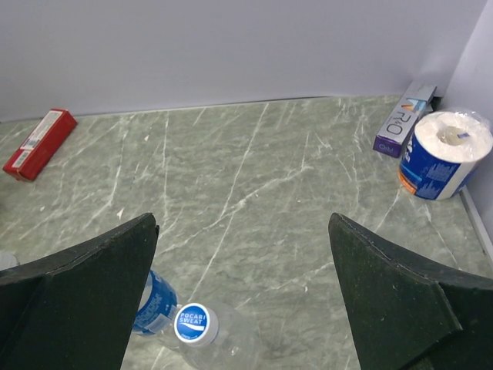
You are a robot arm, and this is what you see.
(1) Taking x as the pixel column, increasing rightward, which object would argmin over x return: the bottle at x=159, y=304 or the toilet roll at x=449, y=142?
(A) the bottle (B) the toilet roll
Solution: (A)
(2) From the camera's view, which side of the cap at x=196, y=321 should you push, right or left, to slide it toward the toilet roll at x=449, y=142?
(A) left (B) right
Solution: (A)
